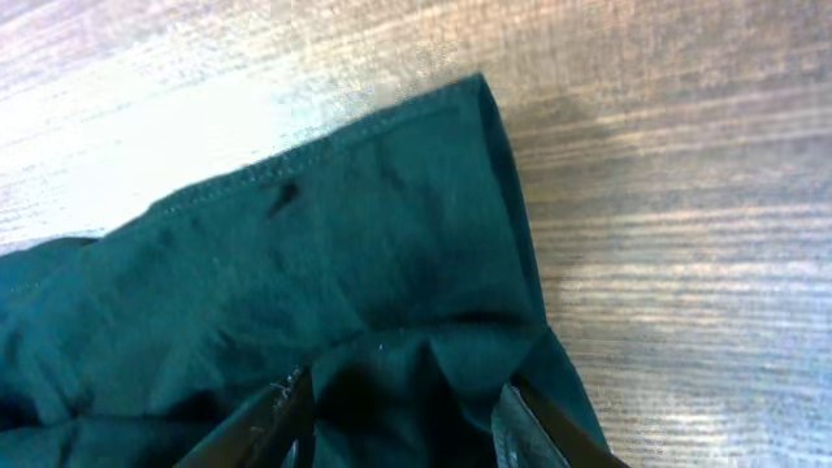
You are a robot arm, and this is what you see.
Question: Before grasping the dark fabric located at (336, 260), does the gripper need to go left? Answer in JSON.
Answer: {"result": true}

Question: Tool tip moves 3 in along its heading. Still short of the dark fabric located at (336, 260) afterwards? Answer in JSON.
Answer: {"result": false}

